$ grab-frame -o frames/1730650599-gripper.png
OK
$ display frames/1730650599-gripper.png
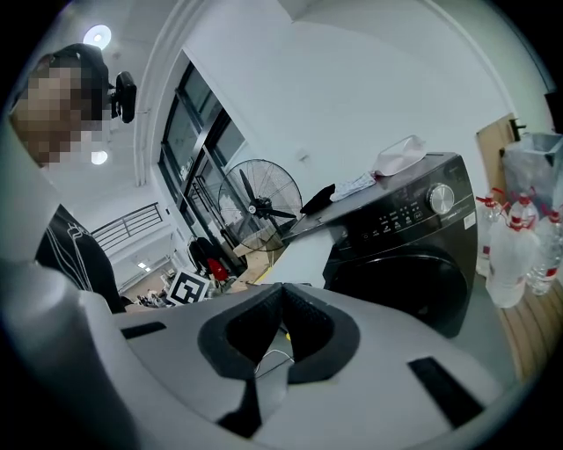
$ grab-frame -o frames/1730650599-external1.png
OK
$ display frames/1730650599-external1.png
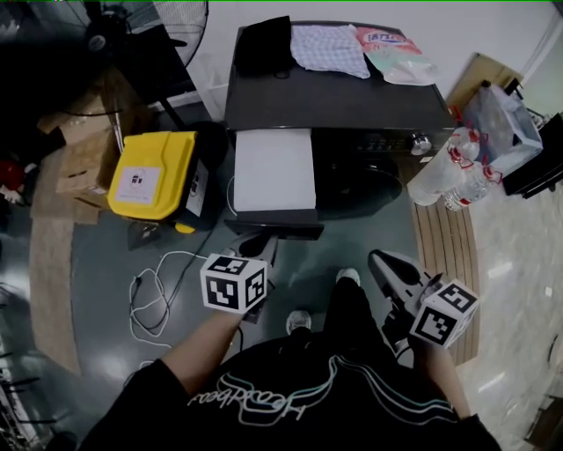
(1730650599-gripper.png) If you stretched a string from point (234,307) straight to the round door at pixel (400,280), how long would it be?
approx. 14.5 inches
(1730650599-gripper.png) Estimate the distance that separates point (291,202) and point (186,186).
approx. 126.3 inches
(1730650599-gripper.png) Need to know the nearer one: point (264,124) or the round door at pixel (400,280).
the round door at pixel (400,280)
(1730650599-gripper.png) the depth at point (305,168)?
approx. 43.7 inches
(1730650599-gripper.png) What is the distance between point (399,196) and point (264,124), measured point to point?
approx. 51.4 inches
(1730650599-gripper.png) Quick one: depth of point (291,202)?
approx. 40.8 inches
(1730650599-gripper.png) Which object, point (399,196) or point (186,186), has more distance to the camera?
point (186,186)
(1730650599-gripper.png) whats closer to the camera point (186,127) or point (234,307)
point (234,307)
